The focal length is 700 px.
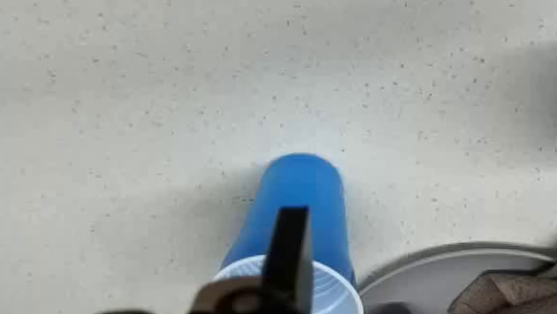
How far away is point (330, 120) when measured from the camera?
0.466 meters

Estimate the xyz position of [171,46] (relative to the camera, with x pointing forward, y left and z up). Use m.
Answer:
(0.450, 0.066, 0.069)

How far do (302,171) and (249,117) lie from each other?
0.167ft

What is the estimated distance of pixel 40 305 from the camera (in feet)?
1.979

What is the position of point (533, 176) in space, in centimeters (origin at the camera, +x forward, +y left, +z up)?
(47.2, -17.9, -1.4)

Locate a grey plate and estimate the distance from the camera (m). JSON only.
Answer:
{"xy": [429, 284], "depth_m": 0.538}

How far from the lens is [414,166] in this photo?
1.572 ft

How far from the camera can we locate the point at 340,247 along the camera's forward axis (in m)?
0.414

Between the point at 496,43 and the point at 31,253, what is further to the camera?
the point at 31,253

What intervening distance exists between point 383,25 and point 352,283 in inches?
6.16

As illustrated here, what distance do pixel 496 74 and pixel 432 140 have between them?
2.50 inches

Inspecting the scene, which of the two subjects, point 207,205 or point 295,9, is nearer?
point 295,9

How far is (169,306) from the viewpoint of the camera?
0.587 meters

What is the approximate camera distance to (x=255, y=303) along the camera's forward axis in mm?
114

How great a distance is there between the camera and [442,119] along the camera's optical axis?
1.492 feet

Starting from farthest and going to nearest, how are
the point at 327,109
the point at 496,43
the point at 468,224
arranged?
the point at 468,224 > the point at 327,109 > the point at 496,43

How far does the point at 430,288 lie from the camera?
0.539m

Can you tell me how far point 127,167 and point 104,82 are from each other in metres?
0.067
